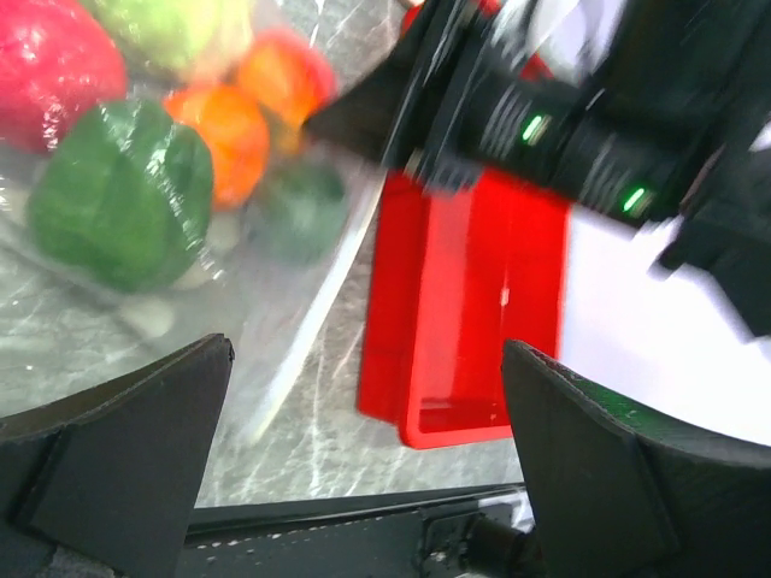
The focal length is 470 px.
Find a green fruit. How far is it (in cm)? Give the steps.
Location: (118, 210)
Edges: (89, 275), (169, 115)
Span in pixels = √((169 − 89)² + (275 − 115)²) = 179 px
Real span ≈ 8.8 cm
Depth = focal length × real span ÷ span in pixels = 470 × 8.8 ÷ 179 = 23.1 cm
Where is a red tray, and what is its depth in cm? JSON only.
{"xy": [470, 264], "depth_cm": 56.9}
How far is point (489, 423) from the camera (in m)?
0.473
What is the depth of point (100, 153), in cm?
21.1
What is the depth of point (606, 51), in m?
0.204
